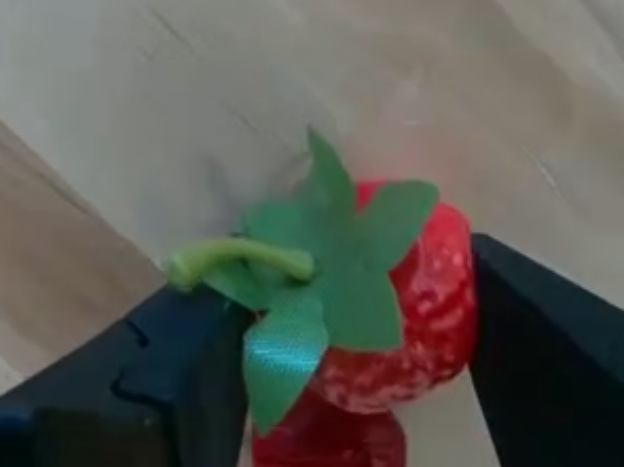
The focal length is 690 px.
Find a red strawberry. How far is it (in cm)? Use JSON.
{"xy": [366, 383], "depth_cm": 8.8}
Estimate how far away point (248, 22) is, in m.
0.101
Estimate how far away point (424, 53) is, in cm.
9.8
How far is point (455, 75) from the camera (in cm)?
9.8
